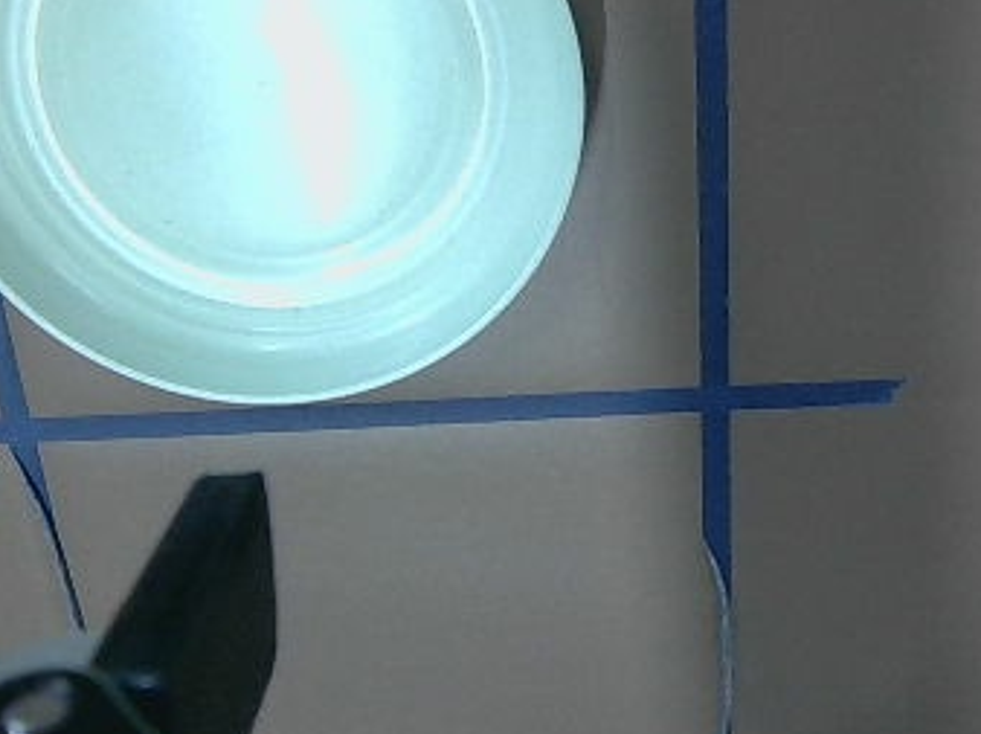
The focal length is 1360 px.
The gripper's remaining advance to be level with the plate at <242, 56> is 0.255 m.
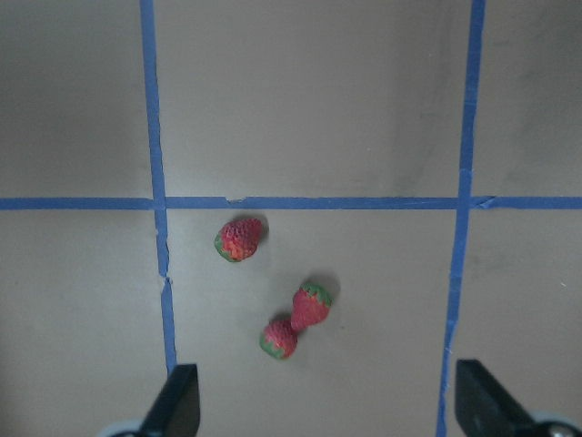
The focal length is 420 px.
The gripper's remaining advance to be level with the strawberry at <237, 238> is 0.161 m.
